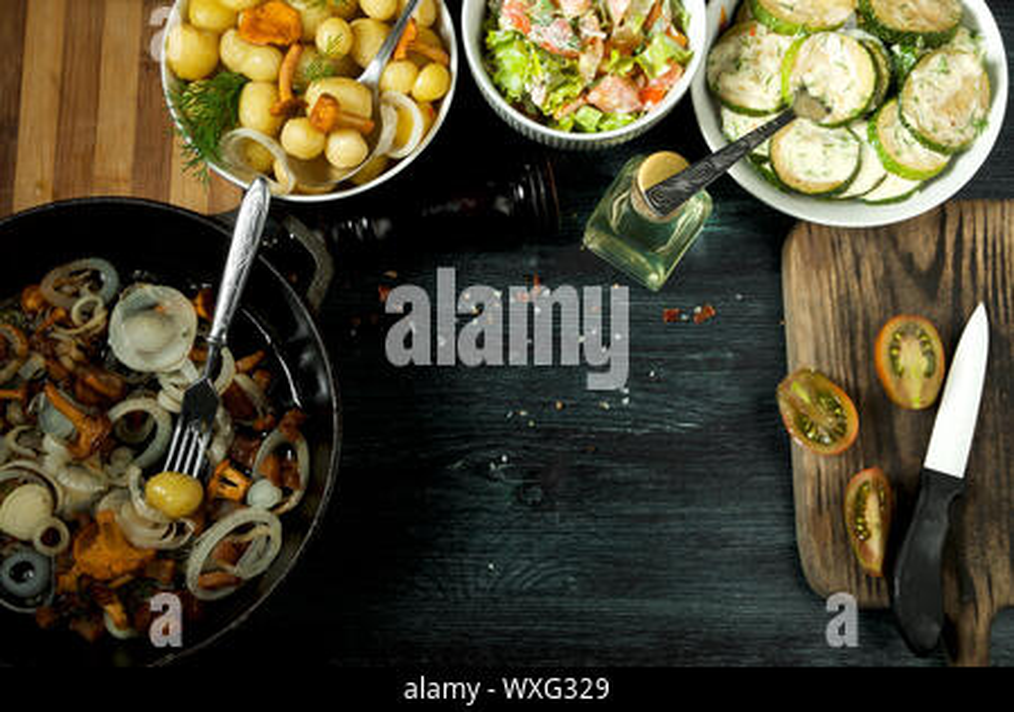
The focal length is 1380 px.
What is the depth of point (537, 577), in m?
0.879
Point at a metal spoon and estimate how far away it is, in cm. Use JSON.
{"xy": [726, 158], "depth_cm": 81.4}
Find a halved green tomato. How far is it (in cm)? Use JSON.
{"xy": [870, 519], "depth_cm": 85.5}
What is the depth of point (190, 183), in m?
0.899
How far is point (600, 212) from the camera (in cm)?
88.1
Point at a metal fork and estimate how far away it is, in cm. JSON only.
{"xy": [221, 321], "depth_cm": 80.0}
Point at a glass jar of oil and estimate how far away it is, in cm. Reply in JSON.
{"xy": [643, 224], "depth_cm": 87.1}
